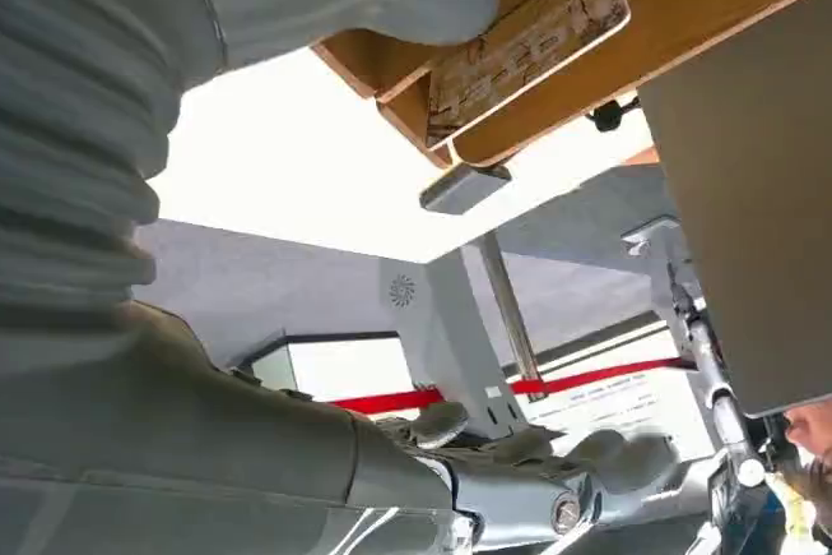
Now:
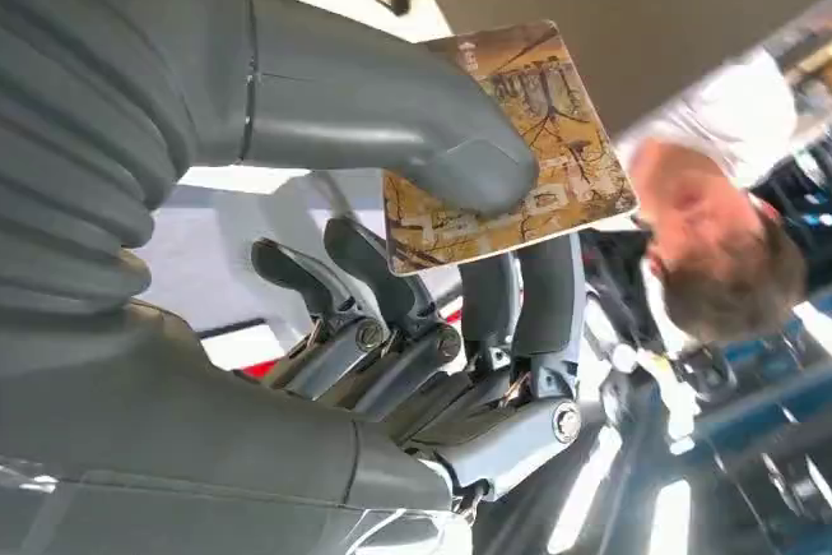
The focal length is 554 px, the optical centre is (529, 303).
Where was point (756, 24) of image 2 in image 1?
out of view
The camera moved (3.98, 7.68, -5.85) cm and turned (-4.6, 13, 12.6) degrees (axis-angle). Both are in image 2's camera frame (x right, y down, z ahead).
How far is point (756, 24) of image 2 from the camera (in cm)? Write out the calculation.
Match in image 1: out of view, so can't triangulate
Estimated depth ≈ 28.7 cm
